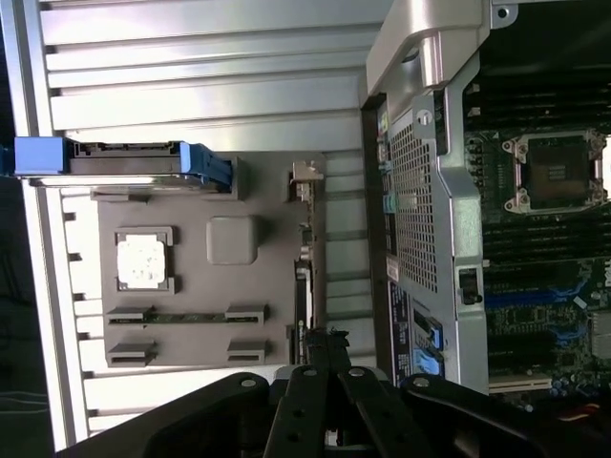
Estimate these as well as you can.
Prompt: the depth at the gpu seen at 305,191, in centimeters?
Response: It's about 28.4 centimeters away.

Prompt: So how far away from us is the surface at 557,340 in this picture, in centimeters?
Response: Maybe 35.6 centimeters.

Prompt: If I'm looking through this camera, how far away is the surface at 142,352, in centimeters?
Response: About 34.3 centimeters from the camera.

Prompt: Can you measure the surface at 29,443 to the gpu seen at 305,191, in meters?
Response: Approximately 1.549 meters.

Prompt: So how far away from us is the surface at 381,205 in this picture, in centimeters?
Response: Maybe 35.2 centimeters.

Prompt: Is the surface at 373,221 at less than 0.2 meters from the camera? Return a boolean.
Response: false

